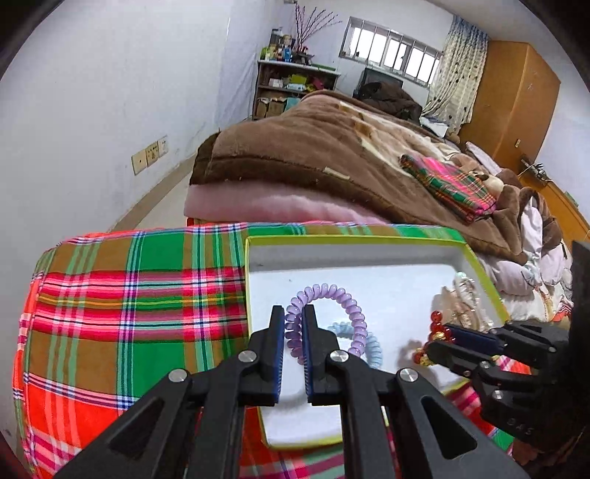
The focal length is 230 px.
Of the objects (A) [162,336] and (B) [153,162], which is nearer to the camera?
(A) [162,336]

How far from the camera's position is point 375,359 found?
150 millimetres

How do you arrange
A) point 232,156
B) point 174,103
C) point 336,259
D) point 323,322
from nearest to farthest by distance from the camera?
point 323,322
point 336,259
point 232,156
point 174,103

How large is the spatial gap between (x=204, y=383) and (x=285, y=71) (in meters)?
2.35

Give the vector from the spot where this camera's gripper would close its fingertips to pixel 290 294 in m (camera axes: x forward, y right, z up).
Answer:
(0.055, -0.001, 0.001)

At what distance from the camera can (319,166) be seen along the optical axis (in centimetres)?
31.6

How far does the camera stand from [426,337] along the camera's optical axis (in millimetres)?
175

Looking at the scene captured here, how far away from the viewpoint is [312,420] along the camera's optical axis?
0.12m

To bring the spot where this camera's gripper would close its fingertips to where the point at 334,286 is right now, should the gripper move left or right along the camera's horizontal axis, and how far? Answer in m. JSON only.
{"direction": "right", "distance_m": 0.026}

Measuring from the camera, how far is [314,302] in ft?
0.61

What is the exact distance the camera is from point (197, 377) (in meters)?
0.07

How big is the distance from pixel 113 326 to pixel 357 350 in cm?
17.9

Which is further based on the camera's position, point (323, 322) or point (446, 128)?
point (446, 128)

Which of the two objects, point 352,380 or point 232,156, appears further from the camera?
point 232,156

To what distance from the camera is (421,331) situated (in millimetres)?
179

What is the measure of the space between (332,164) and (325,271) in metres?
0.20

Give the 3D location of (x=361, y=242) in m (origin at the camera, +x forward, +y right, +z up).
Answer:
(0.206, 0.065, 0.011)

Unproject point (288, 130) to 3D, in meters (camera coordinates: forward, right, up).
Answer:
(0.360, -0.006, 0.218)

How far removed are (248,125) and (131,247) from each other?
0.28 meters

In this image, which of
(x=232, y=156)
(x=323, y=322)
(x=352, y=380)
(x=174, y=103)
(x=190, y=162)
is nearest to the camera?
(x=352, y=380)

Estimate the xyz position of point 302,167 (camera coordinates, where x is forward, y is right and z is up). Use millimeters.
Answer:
(306, 16, 122)

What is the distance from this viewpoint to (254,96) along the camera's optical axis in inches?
67.57

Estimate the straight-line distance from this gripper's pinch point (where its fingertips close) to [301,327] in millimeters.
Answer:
15

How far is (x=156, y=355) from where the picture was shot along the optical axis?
0.427 ft

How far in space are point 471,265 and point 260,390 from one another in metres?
0.29

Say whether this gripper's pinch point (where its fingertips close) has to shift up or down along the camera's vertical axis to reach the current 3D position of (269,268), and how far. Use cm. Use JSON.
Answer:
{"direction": "up", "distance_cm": 2.2}
